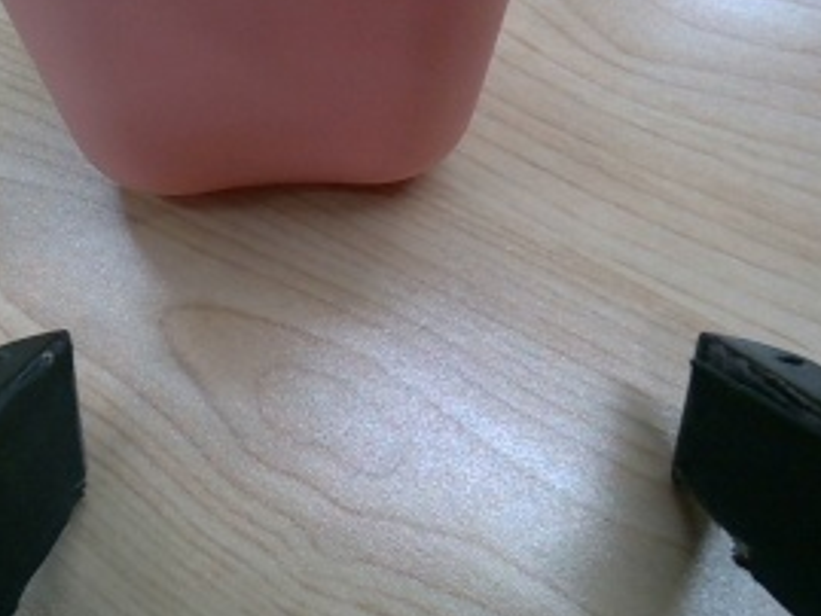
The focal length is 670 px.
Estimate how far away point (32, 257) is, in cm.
11.4
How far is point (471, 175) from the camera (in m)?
0.120
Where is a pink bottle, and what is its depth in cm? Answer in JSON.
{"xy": [242, 71], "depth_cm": 8.7}
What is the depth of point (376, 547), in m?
0.095
